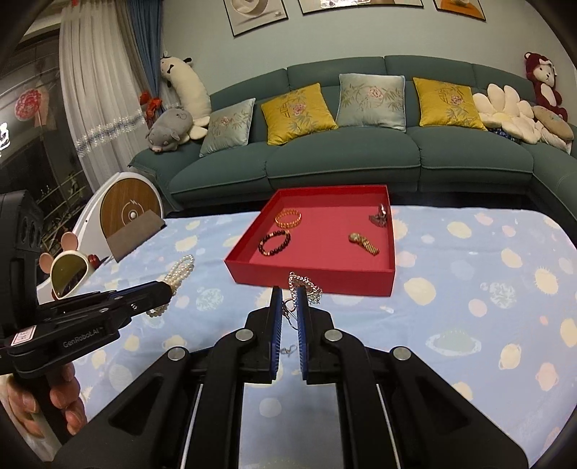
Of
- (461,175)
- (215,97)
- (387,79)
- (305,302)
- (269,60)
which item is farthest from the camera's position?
(215,97)

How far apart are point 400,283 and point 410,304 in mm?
38

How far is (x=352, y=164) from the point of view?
2.852 feet

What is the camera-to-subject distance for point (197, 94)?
1.546 m

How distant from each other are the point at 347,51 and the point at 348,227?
1.524 m

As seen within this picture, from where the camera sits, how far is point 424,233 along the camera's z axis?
33.6 cm

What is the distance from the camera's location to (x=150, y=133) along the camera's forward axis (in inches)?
45.14

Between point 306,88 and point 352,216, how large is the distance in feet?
3.967

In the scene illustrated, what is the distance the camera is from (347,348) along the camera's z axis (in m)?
0.069

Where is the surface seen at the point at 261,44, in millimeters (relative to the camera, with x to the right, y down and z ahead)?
(-215, -1502, 1270)

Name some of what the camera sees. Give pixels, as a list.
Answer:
- silver earring [306,282]

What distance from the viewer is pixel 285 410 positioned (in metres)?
0.174

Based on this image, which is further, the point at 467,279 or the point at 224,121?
the point at 224,121

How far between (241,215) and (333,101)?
1.111 metres

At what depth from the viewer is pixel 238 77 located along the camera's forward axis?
1.479 m

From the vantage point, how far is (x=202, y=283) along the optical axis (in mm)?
369

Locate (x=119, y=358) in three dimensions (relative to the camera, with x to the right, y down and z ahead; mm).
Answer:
(-278, 205, 242)

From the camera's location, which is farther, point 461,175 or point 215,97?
point 215,97
